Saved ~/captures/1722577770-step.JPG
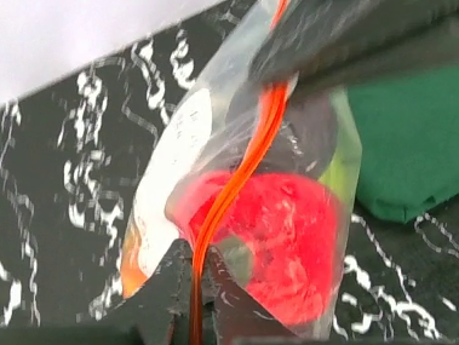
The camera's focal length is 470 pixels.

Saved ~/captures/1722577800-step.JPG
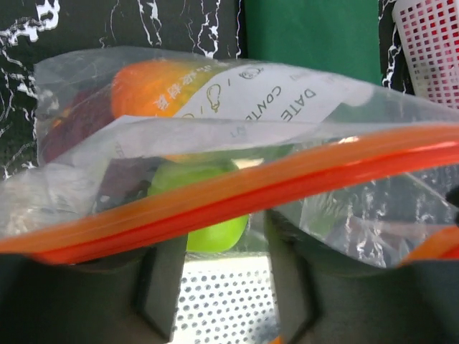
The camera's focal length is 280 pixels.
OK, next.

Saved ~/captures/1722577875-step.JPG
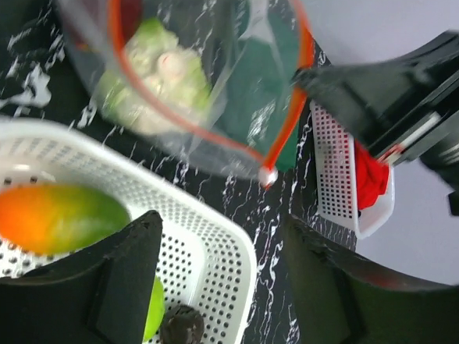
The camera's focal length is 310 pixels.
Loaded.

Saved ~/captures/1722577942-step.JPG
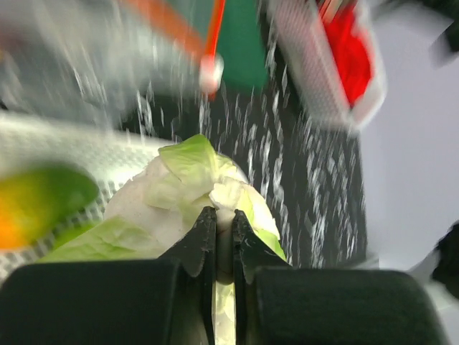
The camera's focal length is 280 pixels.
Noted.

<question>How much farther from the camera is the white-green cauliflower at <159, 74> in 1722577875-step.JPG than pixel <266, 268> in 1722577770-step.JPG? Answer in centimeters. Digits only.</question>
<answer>11.9</answer>
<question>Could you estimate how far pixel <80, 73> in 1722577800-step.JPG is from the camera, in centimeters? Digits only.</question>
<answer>24.6</answer>
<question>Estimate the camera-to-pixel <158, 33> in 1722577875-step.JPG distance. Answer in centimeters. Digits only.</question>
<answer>31.4</answer>
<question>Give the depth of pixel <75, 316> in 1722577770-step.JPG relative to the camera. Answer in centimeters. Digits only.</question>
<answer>39.0</answer>
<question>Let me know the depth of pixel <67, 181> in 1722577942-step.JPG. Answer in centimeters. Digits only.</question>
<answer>26.3</answer>
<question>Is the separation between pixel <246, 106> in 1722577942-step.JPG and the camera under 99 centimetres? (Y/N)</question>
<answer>Y</answer>
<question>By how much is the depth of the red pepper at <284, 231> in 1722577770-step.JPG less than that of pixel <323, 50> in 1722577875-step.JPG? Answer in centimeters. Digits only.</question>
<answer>54.2</answer>
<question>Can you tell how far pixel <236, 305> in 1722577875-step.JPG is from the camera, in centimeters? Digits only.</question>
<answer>40.0</answer>
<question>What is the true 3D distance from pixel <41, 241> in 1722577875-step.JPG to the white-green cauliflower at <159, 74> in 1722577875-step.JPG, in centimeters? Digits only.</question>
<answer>18.5</answer>
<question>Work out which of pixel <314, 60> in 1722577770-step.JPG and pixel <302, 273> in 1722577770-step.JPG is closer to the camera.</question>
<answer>pixel <314, 60> in 1722577770-step.JPG</answer>
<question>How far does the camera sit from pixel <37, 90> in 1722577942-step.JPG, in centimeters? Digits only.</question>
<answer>29.2</answer>
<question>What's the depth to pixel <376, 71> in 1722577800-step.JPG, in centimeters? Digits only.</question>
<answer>40.6</answer>
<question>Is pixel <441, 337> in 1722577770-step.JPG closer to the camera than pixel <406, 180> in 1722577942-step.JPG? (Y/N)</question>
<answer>Y</answer>
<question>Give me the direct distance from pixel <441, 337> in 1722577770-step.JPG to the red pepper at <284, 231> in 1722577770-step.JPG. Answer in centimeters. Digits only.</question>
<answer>21.2</answer>
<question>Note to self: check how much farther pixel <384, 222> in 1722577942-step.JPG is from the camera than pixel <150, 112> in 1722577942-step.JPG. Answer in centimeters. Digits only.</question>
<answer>43.8</answer>
